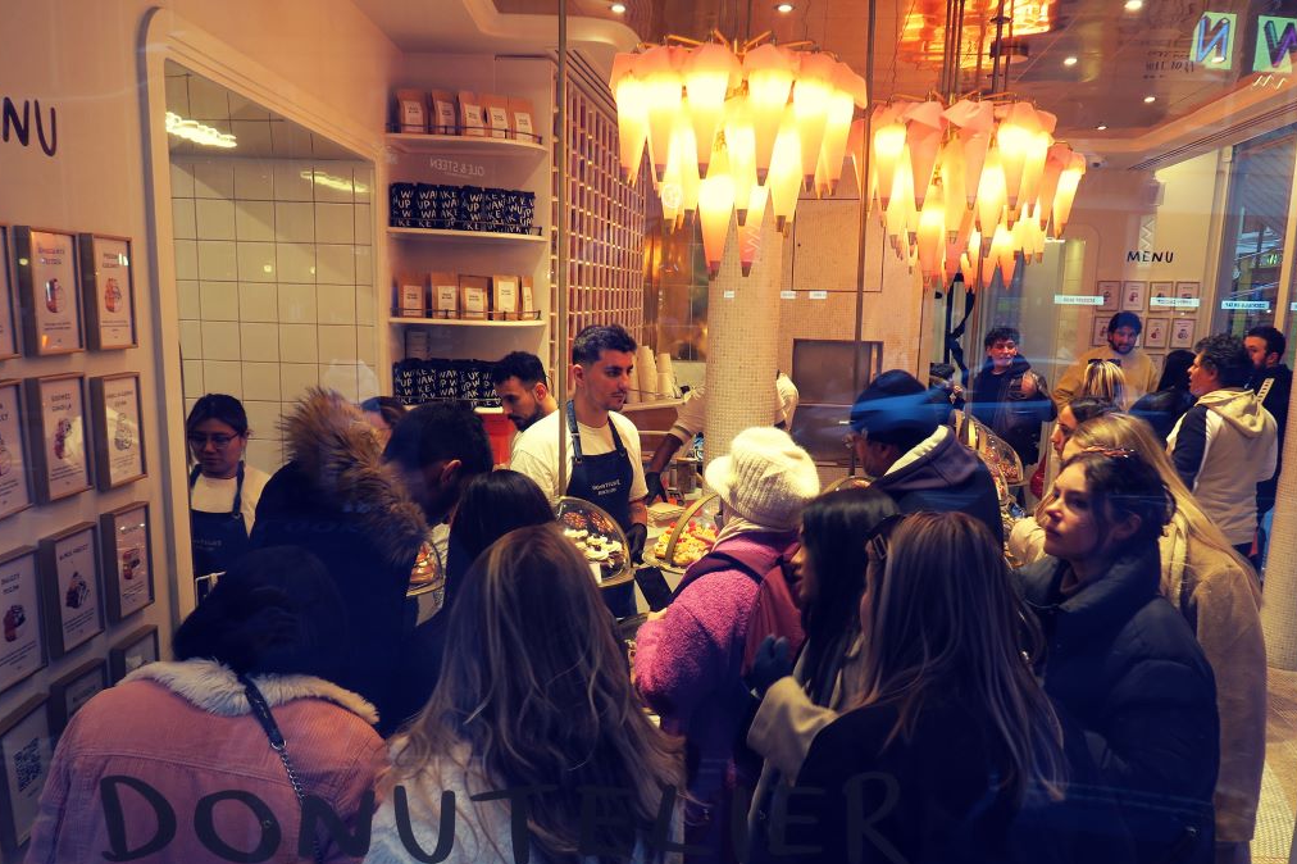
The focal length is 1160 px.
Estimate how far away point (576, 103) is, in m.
3.499
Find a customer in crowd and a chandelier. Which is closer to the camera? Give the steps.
Customer in crowd: at (350, 537), depth ≈ 312.8 cm
Chandelier: at (737, 131), depth ≈ 358.6 cm
Depths: 312.8 < 358.6
Closer: customer in crowd
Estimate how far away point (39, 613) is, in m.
3.094
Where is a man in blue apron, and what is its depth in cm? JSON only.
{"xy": [596, 441], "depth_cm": 353.4}
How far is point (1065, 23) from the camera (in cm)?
344.8
